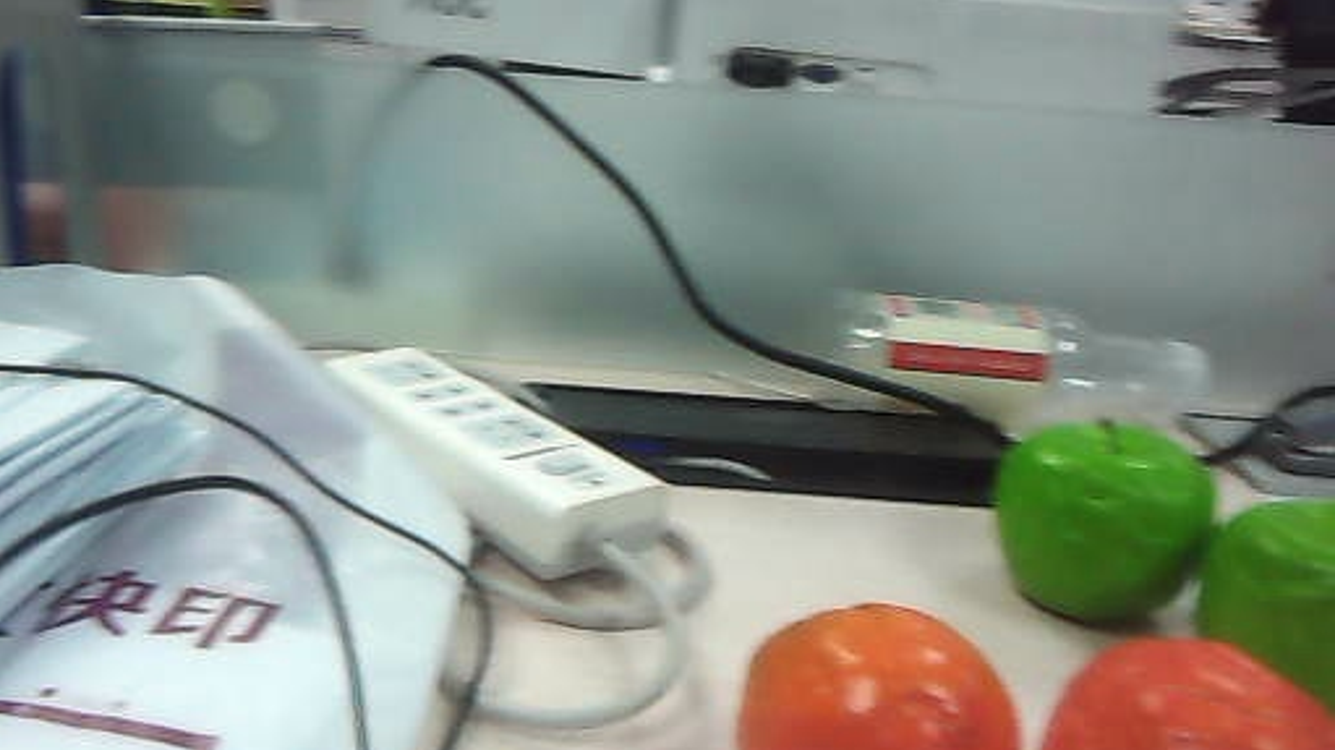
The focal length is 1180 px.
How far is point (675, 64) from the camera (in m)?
0.802
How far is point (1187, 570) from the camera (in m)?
0.447
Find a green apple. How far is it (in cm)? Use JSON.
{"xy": [1106, 505], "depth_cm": 44.4}
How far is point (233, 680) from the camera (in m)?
0.358
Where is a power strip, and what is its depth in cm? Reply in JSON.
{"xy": [555, 497], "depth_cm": 45.1}
